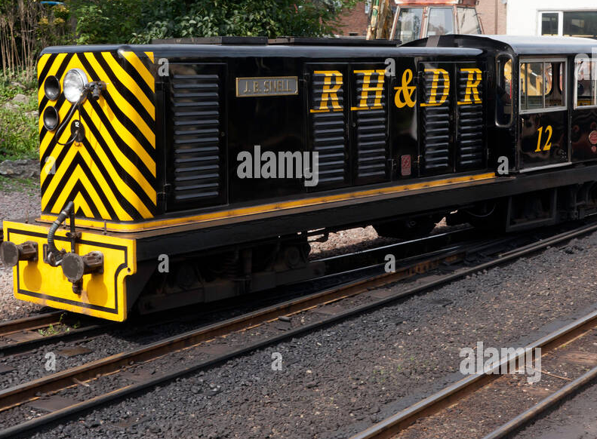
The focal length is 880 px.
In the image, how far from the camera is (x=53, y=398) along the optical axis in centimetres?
656

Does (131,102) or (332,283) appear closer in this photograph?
(131,102)

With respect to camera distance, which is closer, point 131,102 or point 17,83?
point 131,102

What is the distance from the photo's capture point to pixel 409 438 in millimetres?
5977

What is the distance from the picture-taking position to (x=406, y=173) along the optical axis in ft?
34.2

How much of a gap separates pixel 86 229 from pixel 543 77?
6818 millimetres

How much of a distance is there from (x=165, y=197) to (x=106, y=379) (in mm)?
1803

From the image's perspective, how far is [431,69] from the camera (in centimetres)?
1056

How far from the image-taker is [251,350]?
761cm

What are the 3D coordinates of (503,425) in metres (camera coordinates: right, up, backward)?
(1.41, -1.42, -6.10)

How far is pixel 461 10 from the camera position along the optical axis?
56.8 ft

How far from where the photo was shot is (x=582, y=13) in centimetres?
3317

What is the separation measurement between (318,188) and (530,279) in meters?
2.87

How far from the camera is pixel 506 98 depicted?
11365 mm

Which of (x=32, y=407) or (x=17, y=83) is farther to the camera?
(x=17, y=83)

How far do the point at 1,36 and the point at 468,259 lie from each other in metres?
13.9

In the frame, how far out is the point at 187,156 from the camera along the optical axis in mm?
8077

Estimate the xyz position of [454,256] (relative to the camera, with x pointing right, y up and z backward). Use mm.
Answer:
(1976, -471, -11148)

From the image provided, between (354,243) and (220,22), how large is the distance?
663 centimetres

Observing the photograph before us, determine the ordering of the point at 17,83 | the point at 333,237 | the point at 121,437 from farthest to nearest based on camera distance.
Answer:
the point at 17,83 > the point at 333,237 > the point at 121,437

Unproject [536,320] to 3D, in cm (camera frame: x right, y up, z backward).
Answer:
(237, -101, -878)

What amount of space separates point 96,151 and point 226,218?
1363 millimetres

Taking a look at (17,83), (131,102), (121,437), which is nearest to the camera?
(121,437)
